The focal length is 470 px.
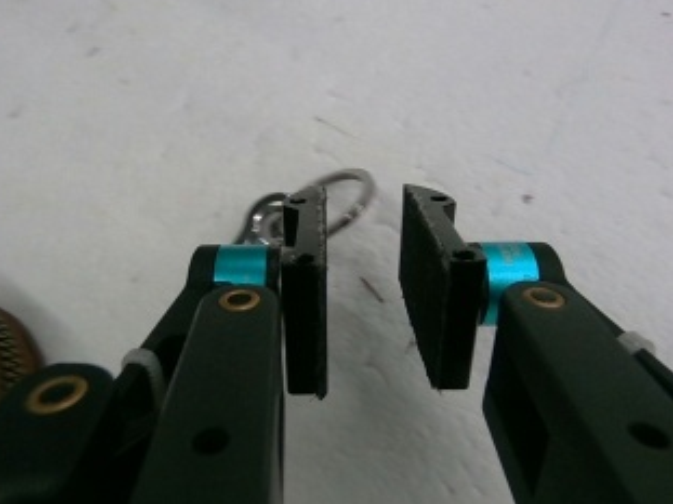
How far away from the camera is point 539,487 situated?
63 mm

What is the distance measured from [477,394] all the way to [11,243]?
0.133 m

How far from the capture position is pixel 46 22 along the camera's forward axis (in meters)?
0.165

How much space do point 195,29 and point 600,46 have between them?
0.443ft

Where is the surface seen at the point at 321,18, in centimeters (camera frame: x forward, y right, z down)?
(16.2, -0.5, -8.1)

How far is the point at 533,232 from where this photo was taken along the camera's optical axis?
5.07 inches

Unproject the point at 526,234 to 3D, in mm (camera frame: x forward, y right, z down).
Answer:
(128, 52, -5)

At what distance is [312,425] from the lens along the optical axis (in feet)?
0.364

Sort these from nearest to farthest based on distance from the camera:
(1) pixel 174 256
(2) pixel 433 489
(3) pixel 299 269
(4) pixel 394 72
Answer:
(3) pixel 299 269
(2) pixel 433 489
(1) pixel 174 256
(4) pixel 394 72

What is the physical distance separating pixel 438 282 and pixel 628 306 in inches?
2.67

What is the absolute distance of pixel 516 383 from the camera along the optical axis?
0.235 ft

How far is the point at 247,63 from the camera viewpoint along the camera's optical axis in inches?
6.09

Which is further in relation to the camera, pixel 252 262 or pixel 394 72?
pixel 394 72

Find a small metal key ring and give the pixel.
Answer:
(327,195)

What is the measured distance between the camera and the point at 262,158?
0.140 m

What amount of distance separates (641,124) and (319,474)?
0.441 feet

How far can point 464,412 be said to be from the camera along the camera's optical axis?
11.1 centimetres

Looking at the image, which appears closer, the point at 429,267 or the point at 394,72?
the point at 429,267
